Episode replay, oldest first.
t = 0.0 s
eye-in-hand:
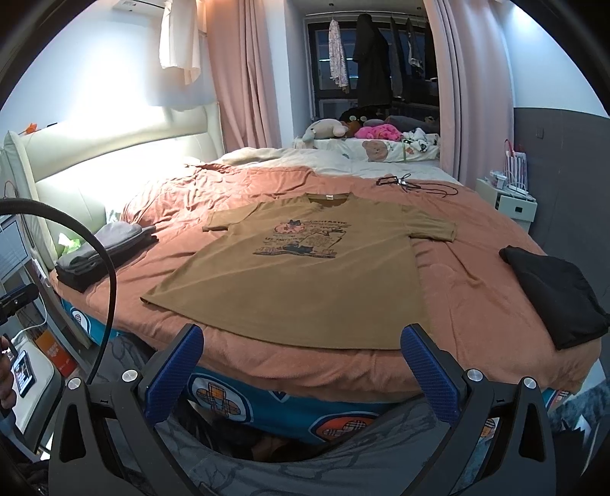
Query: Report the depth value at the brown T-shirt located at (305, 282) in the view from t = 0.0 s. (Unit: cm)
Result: ~34.5 cm
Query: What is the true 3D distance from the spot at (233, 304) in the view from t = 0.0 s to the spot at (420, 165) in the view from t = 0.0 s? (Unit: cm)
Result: ~179.6 cm
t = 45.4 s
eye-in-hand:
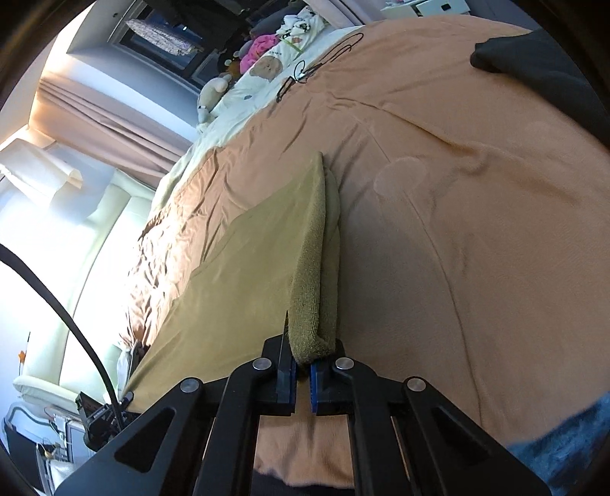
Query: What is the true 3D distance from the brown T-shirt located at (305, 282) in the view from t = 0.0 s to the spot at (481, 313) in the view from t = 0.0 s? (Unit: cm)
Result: ~26.1 cm
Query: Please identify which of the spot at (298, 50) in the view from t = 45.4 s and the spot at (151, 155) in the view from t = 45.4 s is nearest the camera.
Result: The spot at (298, 50) in the view from t = 45.4 s
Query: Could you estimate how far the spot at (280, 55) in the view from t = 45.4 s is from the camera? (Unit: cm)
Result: ~120.1 cm
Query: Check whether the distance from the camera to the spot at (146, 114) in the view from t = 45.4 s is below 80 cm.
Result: No
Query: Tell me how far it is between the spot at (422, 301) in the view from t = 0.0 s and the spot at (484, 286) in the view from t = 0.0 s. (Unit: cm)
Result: ~13.6 cm
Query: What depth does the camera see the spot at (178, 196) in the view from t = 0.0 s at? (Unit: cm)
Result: ~89.3 cm
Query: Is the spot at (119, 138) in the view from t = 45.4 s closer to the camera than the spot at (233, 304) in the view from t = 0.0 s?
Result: No
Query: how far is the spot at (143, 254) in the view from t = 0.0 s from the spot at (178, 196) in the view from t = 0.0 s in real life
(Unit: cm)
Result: ~46.8 cm
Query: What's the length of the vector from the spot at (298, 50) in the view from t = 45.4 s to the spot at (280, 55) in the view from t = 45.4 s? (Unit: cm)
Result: ~12.7 cm
